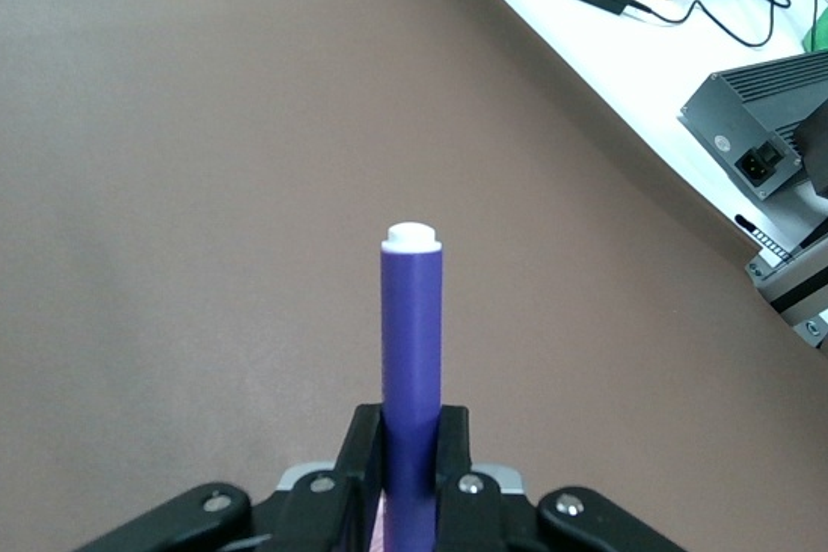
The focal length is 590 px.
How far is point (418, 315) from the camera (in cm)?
14.5
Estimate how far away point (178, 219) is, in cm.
33.3
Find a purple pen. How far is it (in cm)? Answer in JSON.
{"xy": [412, 386], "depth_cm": 14.6}
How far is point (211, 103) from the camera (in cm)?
39.1
